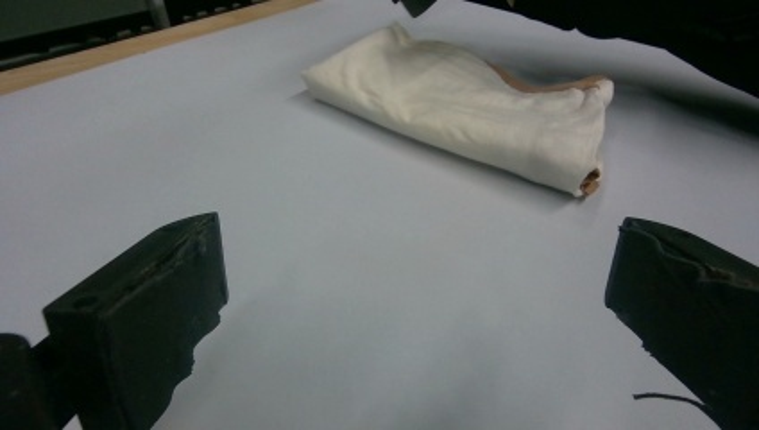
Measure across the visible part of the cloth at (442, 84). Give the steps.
Physical size ~ 20.0 cm
Edges: (345, 50), (600, 140)
Size in the image = sqrt((600 - 345)**2 + (140 - 50)**2) = 270 px
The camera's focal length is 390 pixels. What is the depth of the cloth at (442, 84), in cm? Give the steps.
Distance = focal length * physical size / size in the image = 390 * 20.0 / 270 = 28.9 cm
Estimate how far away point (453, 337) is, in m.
0.167
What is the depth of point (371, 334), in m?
0.165
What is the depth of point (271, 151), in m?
0.257
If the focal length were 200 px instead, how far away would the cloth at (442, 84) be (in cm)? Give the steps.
Distance = focal length * physical size / size in the image = 200 * 20.0 / 270 = 14.8 cm
